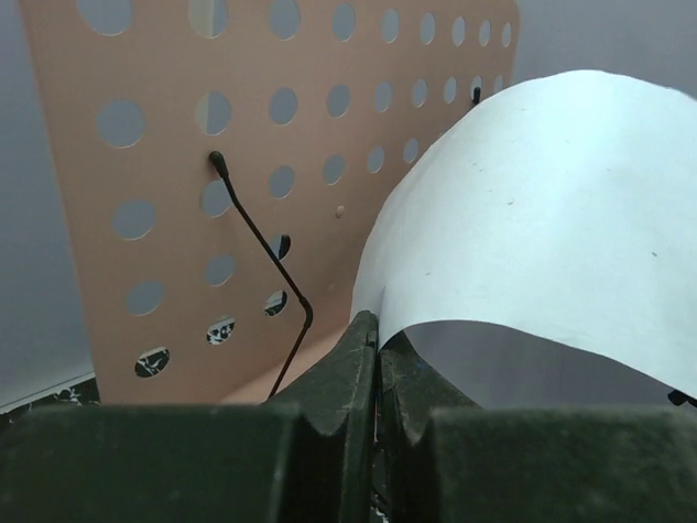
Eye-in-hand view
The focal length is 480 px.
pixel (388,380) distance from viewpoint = 9 cm.
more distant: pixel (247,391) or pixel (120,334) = Pixel (247,391).
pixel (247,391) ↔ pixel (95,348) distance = 12 cm.
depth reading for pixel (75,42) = 18 cm.
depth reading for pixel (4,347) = 72 cm.
